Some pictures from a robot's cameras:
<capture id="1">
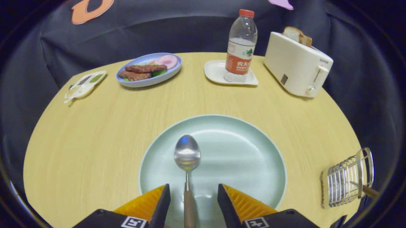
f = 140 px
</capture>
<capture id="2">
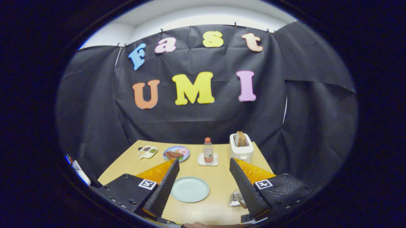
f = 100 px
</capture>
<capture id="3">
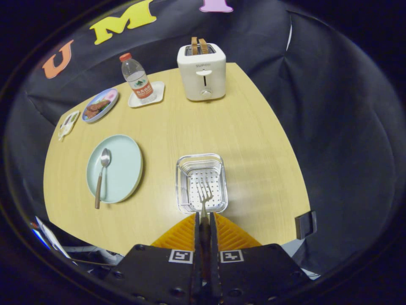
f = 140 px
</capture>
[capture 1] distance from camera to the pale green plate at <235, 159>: 0.197 metres
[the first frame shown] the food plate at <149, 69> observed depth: 0.349 metres
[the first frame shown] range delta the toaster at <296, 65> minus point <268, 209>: 0.190 metres
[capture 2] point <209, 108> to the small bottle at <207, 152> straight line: 0.460 metres
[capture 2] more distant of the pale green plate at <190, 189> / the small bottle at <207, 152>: The small bottle
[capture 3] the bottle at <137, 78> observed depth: 0.304 metres
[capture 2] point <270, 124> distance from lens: 0.857 metres
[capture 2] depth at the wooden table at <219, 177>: 0.480 metres
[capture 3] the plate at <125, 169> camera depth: 0.316 metres
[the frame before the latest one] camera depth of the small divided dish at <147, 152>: 0.693 metres
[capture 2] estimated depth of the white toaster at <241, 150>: 0.496 metres
